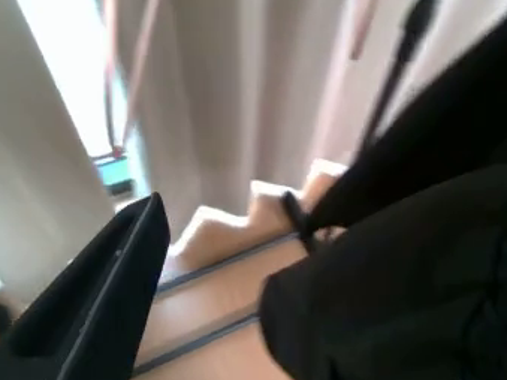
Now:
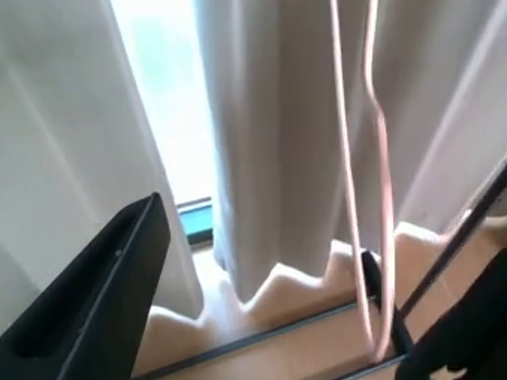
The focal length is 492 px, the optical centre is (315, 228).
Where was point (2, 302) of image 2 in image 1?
out of view
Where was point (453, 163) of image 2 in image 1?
[359, 97]
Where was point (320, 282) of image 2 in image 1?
[245, 222]
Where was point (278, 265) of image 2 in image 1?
[201, 207]
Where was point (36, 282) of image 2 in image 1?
out of view
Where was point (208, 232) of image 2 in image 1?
[127, 183]
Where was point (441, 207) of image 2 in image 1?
[351, 142]
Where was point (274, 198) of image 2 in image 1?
[186, 134]
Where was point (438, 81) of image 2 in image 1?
[326, 8]
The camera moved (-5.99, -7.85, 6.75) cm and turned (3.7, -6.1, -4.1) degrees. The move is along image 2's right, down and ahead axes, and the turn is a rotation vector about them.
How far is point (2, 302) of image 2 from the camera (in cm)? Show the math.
Match in image 1: out of view, so can't triangulate
Depth by eye ≈ 89.3 cm
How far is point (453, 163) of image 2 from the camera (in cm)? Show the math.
Match in image 1: (359, 97)
Lens distortion: small
Corrected for the turn = (359, 97) rotated by (-3.7, 6.1, 4.1) degrees = (420, 134)
Parallax in x = 420 - 453 = -33 px
Pixels from centre = 420 - 315 = 105 px
Depth = (focal length × move right - pixels from centre × move ahead) / parallax = (492 × (-5.99) - 105 × 6.75) / (-33) = (-2947.08 - 708.75) / (-33) = -3655.83 / (-33) = 110.8 cm
